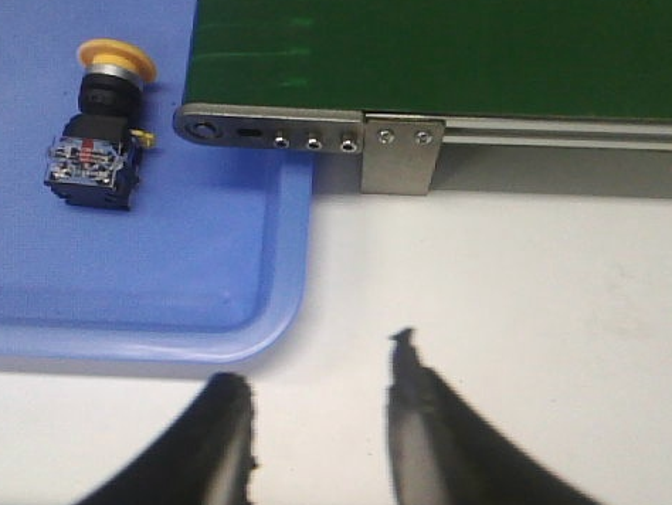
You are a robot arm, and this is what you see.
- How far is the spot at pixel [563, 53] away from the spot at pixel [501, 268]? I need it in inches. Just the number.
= 4.0
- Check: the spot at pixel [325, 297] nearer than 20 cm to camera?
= Nope
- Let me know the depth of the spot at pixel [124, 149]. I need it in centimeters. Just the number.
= 32.8
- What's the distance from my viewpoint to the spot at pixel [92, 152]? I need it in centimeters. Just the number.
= 32.2
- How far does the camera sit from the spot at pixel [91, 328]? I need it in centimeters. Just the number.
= 30.0
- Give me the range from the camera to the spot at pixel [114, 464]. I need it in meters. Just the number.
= 0.302
